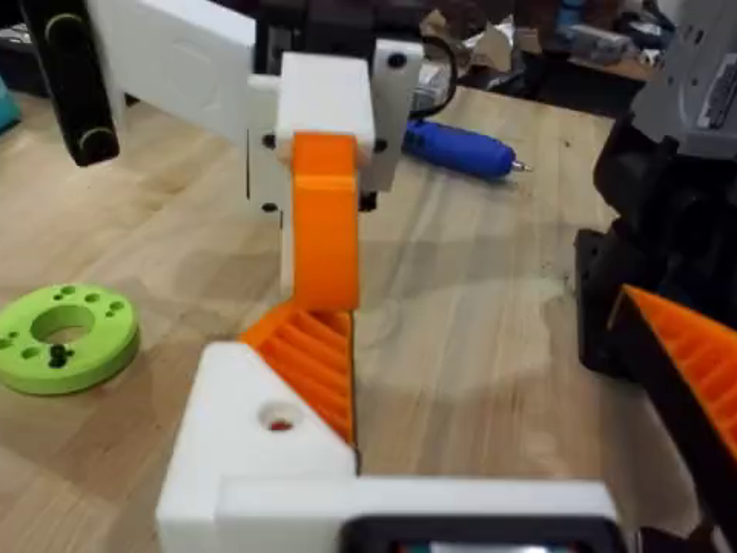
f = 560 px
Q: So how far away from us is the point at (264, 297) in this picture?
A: 43.4 centimetres
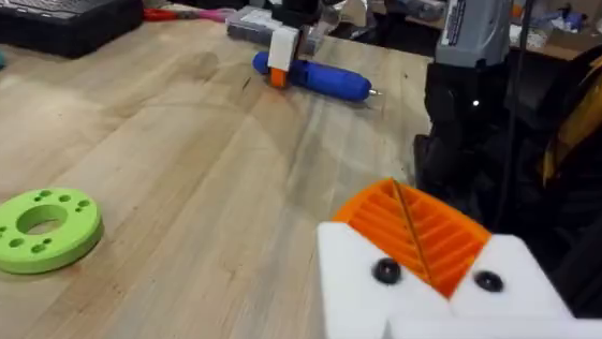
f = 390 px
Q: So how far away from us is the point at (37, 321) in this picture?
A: 28.1 centimetres
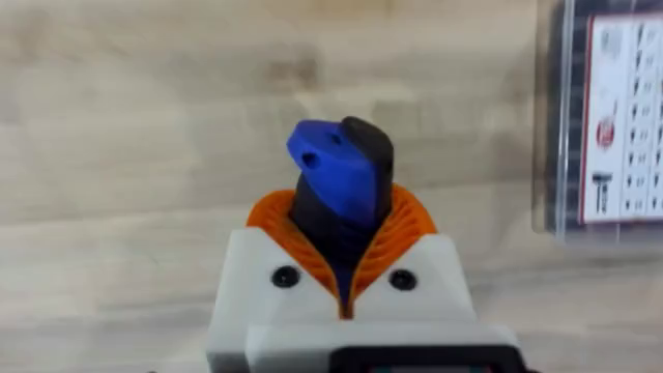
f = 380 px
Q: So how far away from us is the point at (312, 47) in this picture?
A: 32.5 centimetres
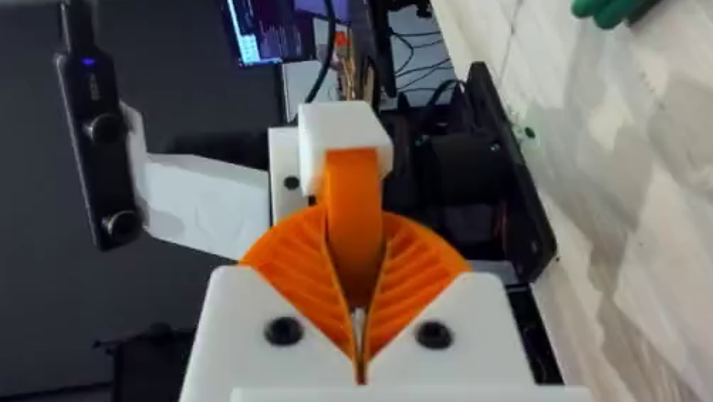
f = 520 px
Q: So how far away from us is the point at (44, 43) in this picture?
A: 305.8 centimetres
